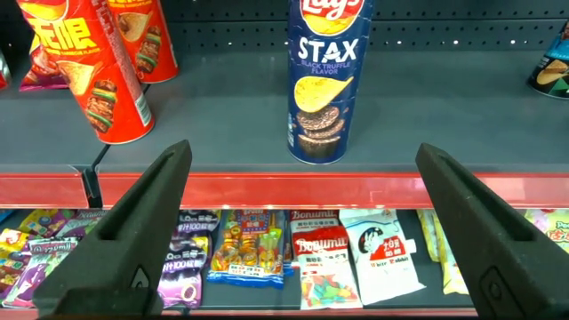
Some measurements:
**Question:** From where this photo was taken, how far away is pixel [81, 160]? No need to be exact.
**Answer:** 317 mm

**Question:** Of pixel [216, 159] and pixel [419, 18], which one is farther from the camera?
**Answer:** Pixel [419, 18]

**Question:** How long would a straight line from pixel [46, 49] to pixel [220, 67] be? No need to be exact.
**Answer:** 240 mm

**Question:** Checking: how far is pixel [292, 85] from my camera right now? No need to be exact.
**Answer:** 255 mm

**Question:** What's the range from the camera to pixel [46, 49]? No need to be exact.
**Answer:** 265 mm

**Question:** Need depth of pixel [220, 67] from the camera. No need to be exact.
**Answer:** 469 mm

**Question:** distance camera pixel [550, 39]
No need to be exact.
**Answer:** 496 mm

